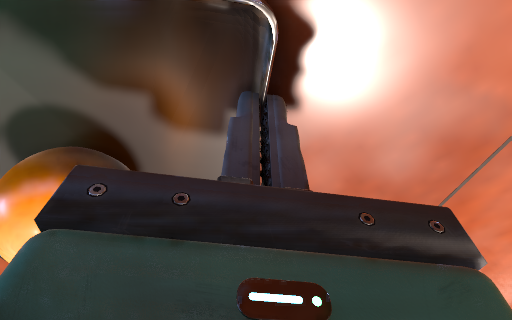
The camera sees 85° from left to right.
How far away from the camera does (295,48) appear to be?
149 mm

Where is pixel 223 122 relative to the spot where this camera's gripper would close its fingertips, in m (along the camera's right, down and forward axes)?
(-0.022, 0.007, 0.011)

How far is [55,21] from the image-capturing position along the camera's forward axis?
0.137 m

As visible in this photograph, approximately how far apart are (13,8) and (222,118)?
4.41 inches

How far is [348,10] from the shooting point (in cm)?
13.7

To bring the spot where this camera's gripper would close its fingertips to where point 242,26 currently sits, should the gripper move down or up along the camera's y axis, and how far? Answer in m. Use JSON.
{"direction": "up", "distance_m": 0.036}

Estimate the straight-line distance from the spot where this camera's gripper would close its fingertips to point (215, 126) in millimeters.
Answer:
32

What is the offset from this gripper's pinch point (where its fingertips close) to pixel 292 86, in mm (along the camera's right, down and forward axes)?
(19, -13, 0)

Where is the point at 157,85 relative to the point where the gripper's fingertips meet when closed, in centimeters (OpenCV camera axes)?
(-5.8, -1.2, -0.5)

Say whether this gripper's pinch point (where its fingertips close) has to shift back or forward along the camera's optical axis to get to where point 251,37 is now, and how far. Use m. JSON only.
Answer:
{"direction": "back", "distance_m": 0.020}

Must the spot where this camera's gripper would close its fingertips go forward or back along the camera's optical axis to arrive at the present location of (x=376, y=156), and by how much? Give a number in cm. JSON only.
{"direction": "forward", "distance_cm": 3.2}

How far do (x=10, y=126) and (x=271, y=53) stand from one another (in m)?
0.167

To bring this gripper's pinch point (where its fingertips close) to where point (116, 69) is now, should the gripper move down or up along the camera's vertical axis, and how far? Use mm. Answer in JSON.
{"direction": "up", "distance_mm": 19}

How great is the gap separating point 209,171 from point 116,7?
0.108 m

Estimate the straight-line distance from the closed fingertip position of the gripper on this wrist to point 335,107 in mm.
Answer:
47

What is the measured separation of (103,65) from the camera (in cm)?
15.0

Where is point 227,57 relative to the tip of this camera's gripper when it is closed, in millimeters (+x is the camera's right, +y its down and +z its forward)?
(-17, -24, -14)

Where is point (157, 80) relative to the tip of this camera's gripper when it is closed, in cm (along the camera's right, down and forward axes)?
(-5.7, -1.4, -0.6)

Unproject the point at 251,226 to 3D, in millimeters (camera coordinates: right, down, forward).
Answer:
(-1, 16, 69)

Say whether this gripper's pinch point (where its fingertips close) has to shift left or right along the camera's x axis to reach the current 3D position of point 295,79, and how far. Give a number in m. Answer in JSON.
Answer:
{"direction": "right", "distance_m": 0.020}
